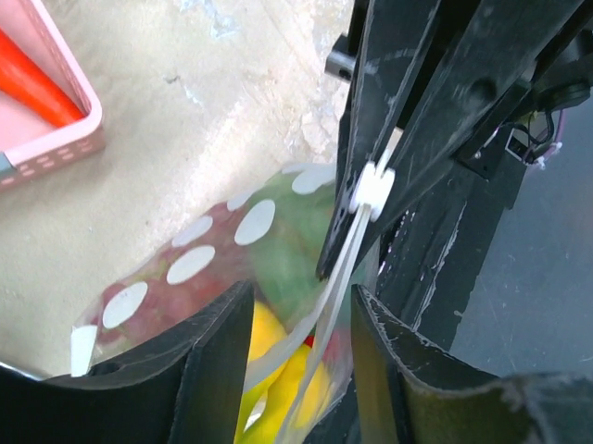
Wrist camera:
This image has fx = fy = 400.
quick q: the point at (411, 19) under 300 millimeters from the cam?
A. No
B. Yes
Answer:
B. Yes
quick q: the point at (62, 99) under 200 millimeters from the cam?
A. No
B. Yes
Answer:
A. No
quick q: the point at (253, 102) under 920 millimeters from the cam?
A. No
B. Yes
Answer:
B. Yes
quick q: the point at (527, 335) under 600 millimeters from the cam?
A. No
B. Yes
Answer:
B. Yes
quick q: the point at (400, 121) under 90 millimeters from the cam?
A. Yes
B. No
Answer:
B. No
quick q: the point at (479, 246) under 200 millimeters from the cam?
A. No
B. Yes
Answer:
A. No
